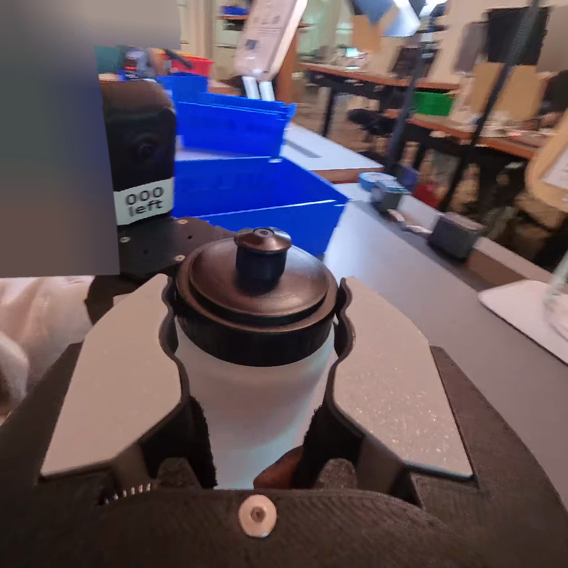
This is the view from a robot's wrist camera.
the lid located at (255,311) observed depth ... 0.106 m
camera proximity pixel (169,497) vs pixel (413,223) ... Pixel (169,497)
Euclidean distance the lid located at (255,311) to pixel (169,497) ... 0.063 m
